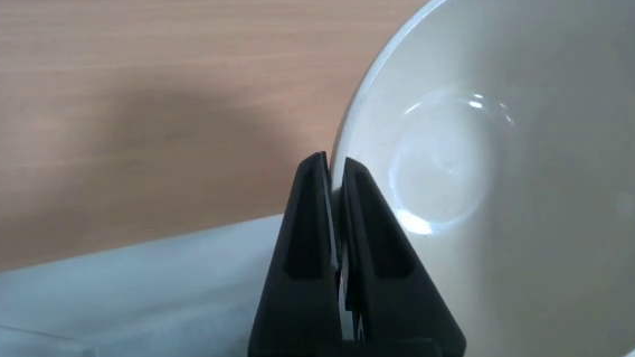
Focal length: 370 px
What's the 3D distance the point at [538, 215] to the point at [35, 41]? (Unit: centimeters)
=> My estimate is 36.7 cm.
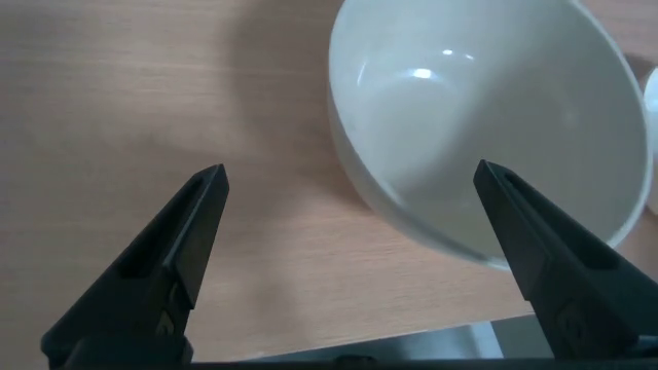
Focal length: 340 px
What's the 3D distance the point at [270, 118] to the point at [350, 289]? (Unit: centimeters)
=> My estimate is 10.1 cm.
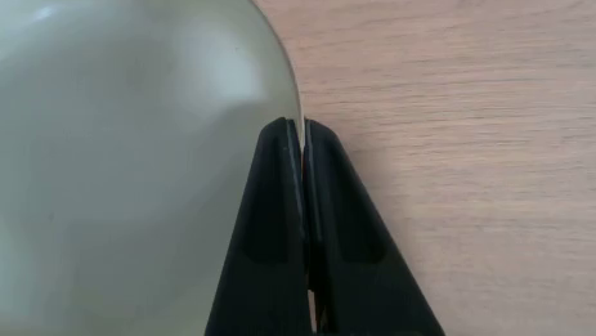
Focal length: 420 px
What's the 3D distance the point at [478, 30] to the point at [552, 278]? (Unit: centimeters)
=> My estimate is 9.1 cm.
